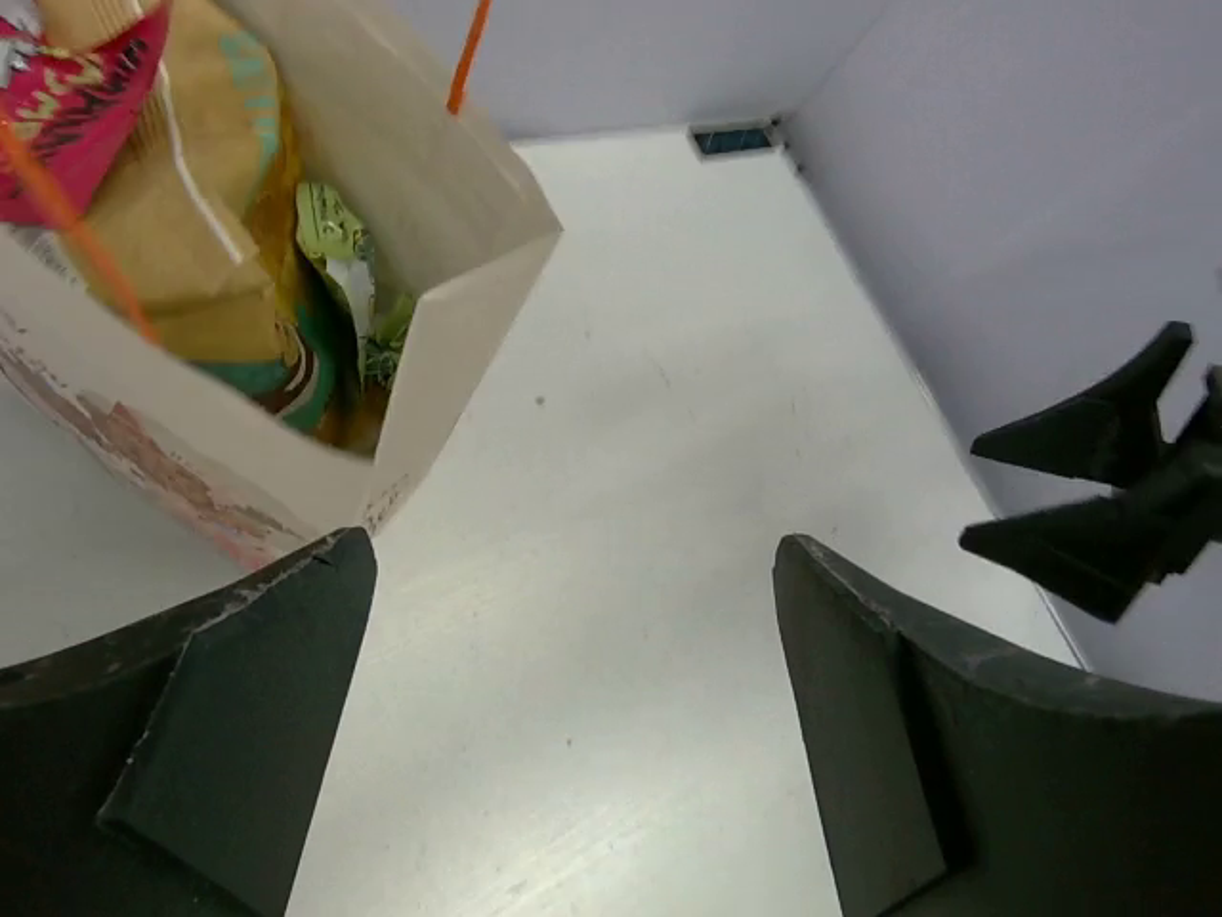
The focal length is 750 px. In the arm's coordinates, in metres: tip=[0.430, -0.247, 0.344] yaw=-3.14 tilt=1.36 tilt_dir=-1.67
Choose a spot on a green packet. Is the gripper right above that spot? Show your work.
Green packet: at (333, 237)
Spot straight below the gripper: (341, 724)
Offset right in the image ≈ -0.056 m
Offset up in the image ≈ 0.165 m
Image right, in the arm's axes = (cos(yaw), sin(yaw)) = (cos(-3.14), sin(-3.14)) = (-1.000, -0.002)
Image up, in the arm's axes = (-sin(yaw), cos(yaw)) = (0.002, -1.000)
Move = offset right · image right + offset up · image up = -0.056 · (-1.000, -0.002) + 0.165 · (0.002, -1.000) = (0.056, -0.165) m
Goal = tip + move = (0.430, -0.247) + (0.056, -0.165) = (0.486, -0.412) m
Distance to move = √(0.056² + (-0.165)²) = 0.174 m
Lined up (within 0.02 m)? 0.174 ≥ 0.02, so no
